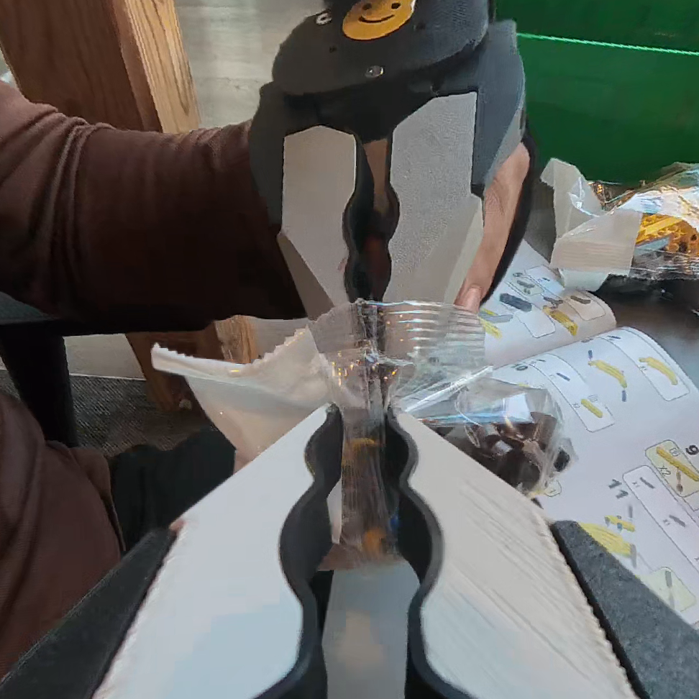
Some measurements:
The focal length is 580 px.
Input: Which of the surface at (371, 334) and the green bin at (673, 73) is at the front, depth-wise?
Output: the surface at (371, 334)
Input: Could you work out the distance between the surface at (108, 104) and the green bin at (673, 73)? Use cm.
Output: approx. 69.0 centimeters
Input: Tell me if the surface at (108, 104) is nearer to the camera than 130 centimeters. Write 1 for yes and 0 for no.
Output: 1
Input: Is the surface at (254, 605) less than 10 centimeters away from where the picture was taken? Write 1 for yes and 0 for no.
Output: 1
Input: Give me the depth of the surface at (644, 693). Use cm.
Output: approx. 6.1 centimeters
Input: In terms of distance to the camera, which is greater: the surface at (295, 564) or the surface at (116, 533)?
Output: the surface at (116, 533)
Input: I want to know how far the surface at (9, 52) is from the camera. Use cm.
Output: approx. 84.2 centimeters
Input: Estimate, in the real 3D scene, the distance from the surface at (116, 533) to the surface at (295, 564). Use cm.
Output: approx. 34.6 centimeters
